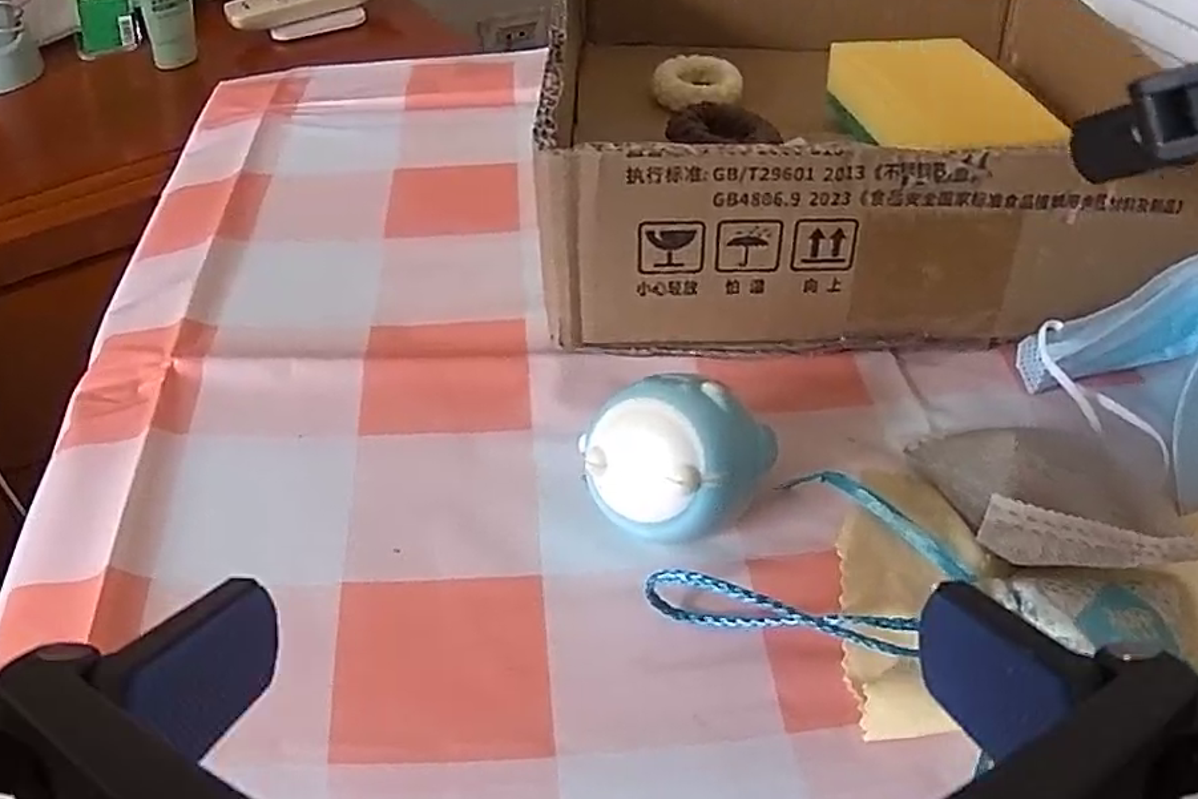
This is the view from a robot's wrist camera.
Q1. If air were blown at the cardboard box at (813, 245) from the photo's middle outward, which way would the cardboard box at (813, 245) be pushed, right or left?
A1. Right

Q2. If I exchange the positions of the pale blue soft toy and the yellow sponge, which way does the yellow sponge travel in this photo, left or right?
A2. Left

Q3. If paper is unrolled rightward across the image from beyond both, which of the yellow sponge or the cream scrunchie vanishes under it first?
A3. The cream scrunchie

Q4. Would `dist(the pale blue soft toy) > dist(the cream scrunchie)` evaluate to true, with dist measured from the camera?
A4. No

